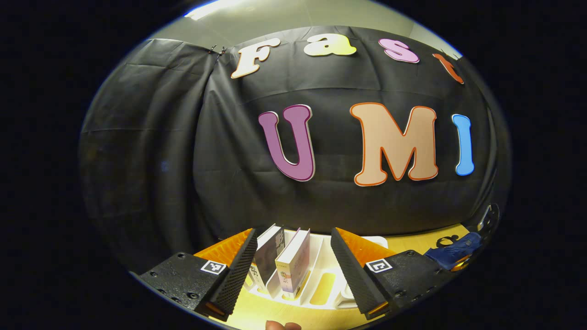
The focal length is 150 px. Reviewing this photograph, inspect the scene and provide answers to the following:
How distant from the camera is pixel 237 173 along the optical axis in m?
0.653

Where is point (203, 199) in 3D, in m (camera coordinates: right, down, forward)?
(-0.467, 0.181, 0.650)

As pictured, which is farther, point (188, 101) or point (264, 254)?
point (188, 101)

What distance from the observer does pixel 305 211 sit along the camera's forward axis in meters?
0.607

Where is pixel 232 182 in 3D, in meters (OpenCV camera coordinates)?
(-0.289, 0.074, 0.656)

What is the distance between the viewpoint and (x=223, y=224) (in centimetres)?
64.8

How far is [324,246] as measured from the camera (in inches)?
14.42

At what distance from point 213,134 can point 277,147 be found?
1.168ft

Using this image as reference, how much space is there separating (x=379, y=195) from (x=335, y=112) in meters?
0.368

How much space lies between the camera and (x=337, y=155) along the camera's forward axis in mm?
481

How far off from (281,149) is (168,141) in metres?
0.622

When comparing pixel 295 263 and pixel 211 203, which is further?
pixel 211 203

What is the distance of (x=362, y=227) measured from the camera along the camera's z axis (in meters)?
0.526

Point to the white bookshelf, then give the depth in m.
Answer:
[321,275], 0.375 m

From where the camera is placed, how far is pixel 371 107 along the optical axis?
0.397m

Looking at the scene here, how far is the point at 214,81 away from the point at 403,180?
1077 millimetres

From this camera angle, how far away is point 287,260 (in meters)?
0.230

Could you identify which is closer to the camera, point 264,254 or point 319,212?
point 264,254
